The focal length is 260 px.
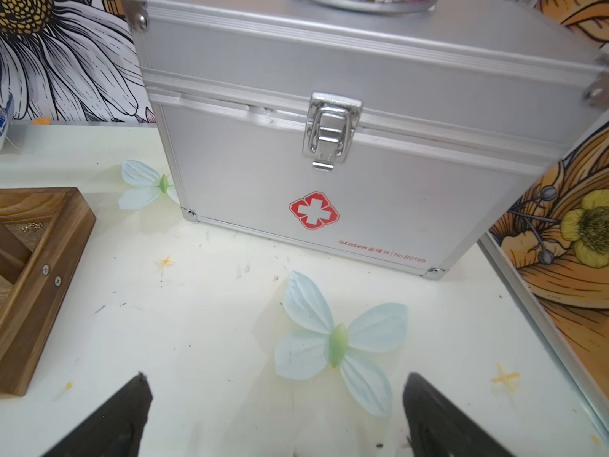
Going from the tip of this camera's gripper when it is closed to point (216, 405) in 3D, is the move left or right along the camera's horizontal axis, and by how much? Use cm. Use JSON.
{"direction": "left", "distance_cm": 4.9}

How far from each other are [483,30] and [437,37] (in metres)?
0.04

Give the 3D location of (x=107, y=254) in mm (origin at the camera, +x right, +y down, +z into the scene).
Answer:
(-182, 22, 216)

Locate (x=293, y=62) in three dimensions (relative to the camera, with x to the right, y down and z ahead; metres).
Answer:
(-0.007, -0.085, 0.144)

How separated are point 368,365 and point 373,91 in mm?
173

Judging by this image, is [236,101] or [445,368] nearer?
[236,101]

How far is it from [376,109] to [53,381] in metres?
0.26

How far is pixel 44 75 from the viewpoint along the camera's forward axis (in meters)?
0.32

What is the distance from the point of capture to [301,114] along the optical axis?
0.533 ft

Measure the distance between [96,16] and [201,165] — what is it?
0.865 ft

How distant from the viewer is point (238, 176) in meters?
0.20

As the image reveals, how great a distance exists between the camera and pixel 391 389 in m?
0.19

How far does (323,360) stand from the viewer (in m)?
0.19

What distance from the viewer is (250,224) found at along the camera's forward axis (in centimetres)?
24.4

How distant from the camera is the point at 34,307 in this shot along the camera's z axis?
6.14 inches

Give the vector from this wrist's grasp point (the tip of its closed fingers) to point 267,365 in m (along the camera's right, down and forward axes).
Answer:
(-0.018, 0.040, 0.091)

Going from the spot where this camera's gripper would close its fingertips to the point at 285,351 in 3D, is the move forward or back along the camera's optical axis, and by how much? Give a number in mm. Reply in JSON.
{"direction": "forward", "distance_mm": 99}

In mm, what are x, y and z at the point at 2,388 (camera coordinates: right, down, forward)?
(-181, 89, 129)

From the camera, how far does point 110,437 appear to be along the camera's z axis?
0.206 ft

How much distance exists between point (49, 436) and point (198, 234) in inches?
6.51

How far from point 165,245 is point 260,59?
17.4cm

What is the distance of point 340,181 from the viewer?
19.2 centimetres

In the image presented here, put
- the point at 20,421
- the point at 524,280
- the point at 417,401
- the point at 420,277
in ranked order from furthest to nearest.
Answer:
1. the point at 524,280
2. the point at 420,277
3. the point at 20,421
4. the point at 417,401

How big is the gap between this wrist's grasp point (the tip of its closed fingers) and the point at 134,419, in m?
0.05

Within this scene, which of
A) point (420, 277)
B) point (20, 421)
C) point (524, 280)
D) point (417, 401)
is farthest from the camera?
point (524, 280)

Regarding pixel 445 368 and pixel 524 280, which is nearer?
pixel 445 368

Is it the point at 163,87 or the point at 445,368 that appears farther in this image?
the point at 445,368
